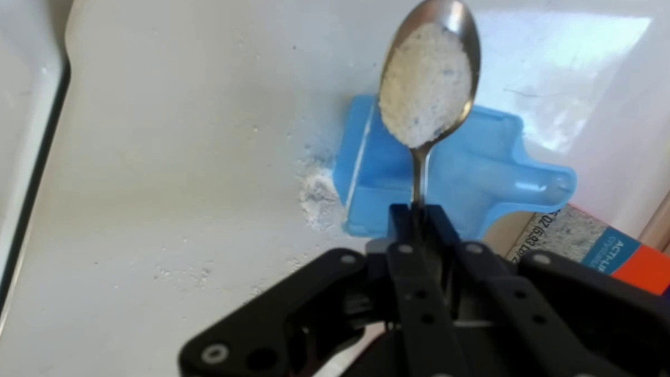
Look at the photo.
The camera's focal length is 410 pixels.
As the crow flies, the blue measuring scoop at <481, 158> to the silver spoon at <419, 163> is 5.4 centimetres.
Measured from the camera, the blue measuring scoop at <481, 158> is 19.9 centimetres away.
The z-distance from the camera to point <132, 87> is 16.2 centimetres.
By my estimate, the silver spoon at <419, 163> is 16.1 centimetres from the camera.
